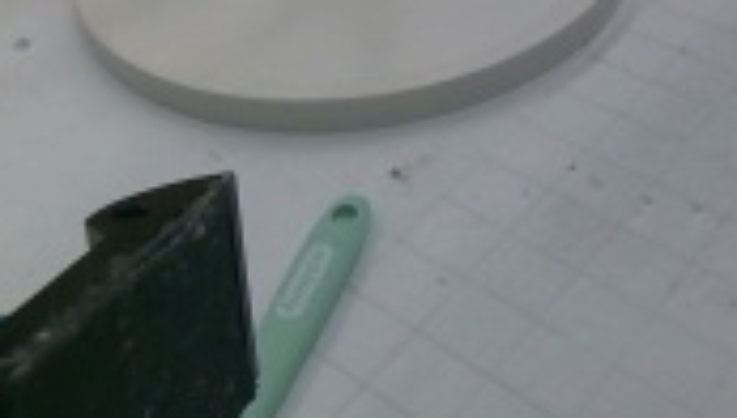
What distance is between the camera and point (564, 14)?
30.4 centimetres

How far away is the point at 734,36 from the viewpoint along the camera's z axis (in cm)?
30.0

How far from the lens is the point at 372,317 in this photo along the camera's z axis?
0.246 metres

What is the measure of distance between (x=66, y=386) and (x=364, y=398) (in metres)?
0.162

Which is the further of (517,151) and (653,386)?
(517,151)

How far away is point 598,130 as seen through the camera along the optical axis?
0.279 m

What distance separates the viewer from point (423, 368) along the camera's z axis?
0.233 m

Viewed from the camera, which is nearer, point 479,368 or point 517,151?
point 479,368

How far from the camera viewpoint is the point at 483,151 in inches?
11.07

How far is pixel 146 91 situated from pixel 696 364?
0.196m

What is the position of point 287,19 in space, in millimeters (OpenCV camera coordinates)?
(-26, -64, 324)

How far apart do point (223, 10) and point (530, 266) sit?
149 millimetres

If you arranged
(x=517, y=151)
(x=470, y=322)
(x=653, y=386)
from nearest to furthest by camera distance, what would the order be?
(x=653, y=386)
(x=470, y=322)
(x=517, y=151)

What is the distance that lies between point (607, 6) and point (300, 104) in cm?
11.2

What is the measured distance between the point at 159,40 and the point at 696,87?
0.582ft

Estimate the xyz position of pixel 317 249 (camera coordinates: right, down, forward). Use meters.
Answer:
(-0.012, 0.011, 0.257)

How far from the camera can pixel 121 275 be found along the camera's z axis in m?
0.080

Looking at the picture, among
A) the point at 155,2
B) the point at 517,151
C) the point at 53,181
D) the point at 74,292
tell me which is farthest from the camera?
the point at 155,2

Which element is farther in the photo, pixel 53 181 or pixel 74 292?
pixel 53 181

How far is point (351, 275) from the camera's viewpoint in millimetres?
257

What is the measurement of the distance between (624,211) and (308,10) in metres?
0.134

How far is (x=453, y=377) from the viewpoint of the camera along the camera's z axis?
229 millimetres

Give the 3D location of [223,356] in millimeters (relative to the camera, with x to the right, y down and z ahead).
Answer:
(-13, 14, 96)
